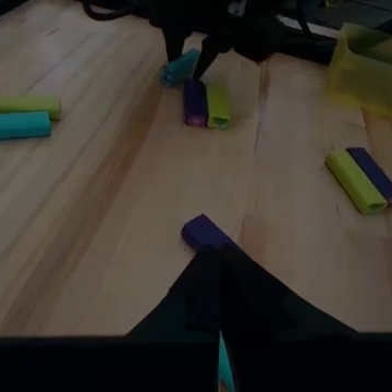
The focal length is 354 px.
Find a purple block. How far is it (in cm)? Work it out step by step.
Pixel: (209, 231)
Edges: (194, 250), (218, 226)
Size in pixels = sqrt((218 - 194)^2 + (250 - 226)^2) = 34 px
Real size ≈ 2.6 cm
Depth = focal length * real size / size in pixels = 354 * 2.6 / 34 = 27.1 cm
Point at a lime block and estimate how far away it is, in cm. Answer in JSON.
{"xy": [18, 106], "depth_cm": 33.8}
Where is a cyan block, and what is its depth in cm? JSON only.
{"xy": [5, 128], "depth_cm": 31.6}
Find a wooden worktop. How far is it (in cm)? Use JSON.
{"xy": [54, 218], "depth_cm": 27.0}
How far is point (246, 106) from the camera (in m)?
0.433
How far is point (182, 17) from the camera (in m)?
0.339
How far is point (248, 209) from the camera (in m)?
0.311
